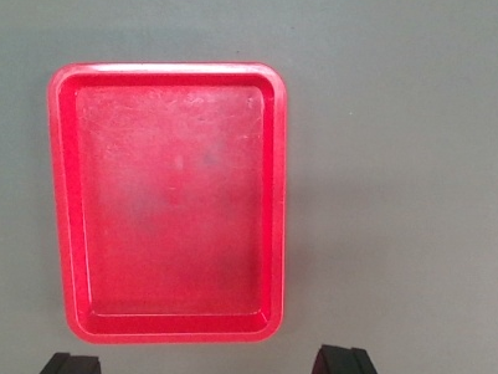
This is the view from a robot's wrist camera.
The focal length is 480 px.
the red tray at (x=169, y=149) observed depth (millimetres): 570
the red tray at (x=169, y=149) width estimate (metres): 0.264
